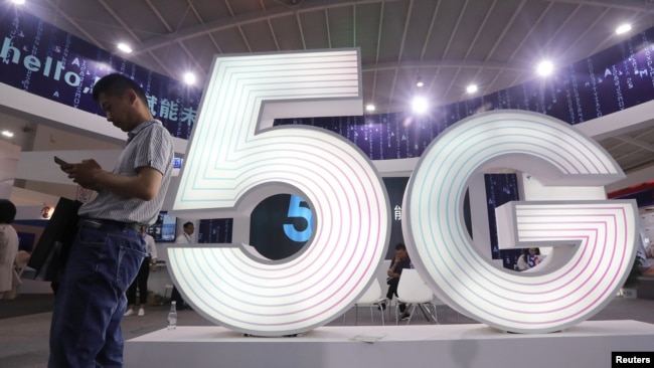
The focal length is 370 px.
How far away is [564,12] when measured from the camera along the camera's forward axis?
8133 millimetres

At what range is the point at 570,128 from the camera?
90.2 inches

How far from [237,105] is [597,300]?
7.82ft

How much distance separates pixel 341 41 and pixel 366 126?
229cm

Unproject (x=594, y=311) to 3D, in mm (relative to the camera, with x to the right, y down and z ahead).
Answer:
(1506, 718, 2078)

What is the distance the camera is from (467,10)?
8195mm

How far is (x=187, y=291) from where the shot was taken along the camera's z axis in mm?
2002

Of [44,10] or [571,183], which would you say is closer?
[571,183]

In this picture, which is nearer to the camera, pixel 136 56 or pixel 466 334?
pixel 466 334

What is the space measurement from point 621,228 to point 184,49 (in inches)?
374

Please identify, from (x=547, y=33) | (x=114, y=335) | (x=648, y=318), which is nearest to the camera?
(x=114, y=335)

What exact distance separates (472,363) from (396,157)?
6.98 metres

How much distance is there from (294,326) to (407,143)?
7220mm

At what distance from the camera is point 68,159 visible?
842 cm

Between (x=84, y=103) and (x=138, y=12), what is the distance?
9.94ft

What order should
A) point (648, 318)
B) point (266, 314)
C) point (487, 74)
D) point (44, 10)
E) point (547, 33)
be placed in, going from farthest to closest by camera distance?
point (487, 74), point (547, 33), point (44, 10), point (648, 318), point (266, 314)

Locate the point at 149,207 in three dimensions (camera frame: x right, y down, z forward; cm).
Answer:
(-71, 9, 146)

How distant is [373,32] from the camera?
904 cm

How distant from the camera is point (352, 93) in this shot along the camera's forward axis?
226 centimetres

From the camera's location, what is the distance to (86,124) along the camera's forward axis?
5840 millimetres

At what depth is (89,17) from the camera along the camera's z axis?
782cm

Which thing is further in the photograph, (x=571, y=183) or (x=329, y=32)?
(x=329, y=32)

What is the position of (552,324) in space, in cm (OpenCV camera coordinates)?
(128, 79, 208)
